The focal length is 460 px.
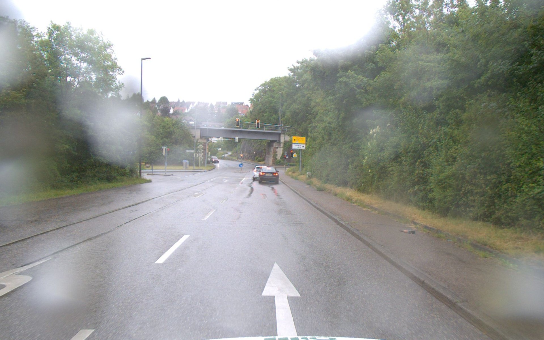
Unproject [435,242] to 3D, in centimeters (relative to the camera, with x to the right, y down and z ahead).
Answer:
(344, 155, 988)

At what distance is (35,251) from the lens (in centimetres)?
798

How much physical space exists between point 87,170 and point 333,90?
52.3 ft

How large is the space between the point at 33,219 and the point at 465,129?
12154 mm

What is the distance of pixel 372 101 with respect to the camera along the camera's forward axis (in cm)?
2398

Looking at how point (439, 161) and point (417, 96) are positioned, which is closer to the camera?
point (439, 161)

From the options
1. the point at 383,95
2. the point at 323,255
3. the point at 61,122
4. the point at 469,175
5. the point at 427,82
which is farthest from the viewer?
the point at 61,122

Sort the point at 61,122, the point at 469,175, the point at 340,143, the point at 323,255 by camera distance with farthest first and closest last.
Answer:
the point at 340,143
the point at 61,122
the point at 469,175
the point at 323,255

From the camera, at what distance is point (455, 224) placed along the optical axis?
11.8 metres

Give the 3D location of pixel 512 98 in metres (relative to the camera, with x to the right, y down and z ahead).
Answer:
(5.62, -1.55, 10.89)

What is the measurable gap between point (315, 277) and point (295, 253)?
1741 millimetres

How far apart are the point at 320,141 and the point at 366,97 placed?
1344 centimetres

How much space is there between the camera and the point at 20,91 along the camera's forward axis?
22.4 metres

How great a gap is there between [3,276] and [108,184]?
2623 cm

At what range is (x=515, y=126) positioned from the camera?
10.3m

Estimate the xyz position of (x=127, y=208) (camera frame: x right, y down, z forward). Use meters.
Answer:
(-5.18, 1.37, 15.95)

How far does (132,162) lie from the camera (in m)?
37.8

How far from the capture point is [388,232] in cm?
1088

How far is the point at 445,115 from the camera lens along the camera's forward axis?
15.7 meters

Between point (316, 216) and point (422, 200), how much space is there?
380cm

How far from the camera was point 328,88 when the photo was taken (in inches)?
1252

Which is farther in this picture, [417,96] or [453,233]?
[417,96]
